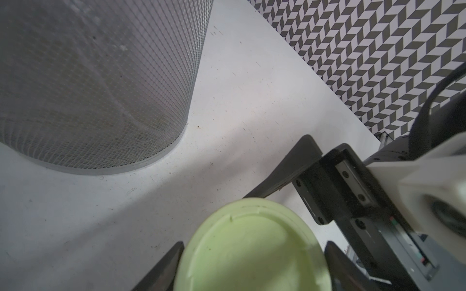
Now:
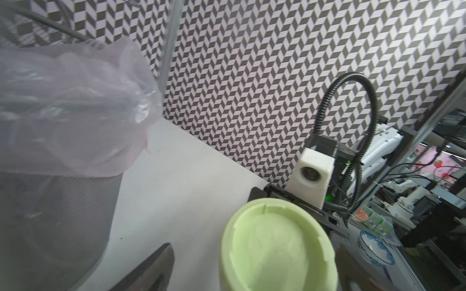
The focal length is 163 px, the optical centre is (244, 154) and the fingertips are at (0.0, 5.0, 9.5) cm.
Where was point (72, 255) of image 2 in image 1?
[150, 119]
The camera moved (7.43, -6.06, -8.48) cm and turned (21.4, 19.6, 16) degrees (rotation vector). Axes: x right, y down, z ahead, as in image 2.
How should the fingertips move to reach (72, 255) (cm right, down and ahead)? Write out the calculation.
Same point in image 1: (150, 119)
Lens distortion: small, but non-square pixels can throw off triangulation
Depth ≈ 18.8 cm
Right of the camera ≈ -20.0 cm
Down from the camera ≈ 10.9 cm
Offset = (right, down, depth) - fingertips = (-20.0, 10.9, 18.8) - (0.0, 5.0, 9.5) = (-20.0, 5.9, 9.3) cm
Between the fingers? no
